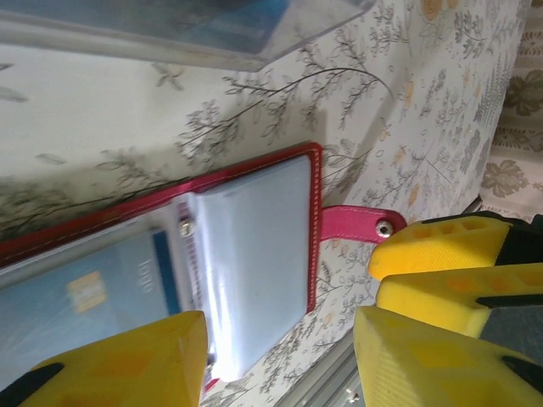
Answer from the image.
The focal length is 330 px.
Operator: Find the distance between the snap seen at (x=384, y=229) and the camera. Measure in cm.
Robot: 18.5cm or so.
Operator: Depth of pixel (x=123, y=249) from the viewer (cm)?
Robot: Close to 9.9cm.
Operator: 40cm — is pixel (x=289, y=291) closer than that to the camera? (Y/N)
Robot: Y
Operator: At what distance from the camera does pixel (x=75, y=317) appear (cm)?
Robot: Around 9.2cm.
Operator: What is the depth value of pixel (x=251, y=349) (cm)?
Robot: Approximately 15.7cm.
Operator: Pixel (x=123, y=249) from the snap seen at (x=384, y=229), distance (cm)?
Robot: The distance is about 13.7cm.
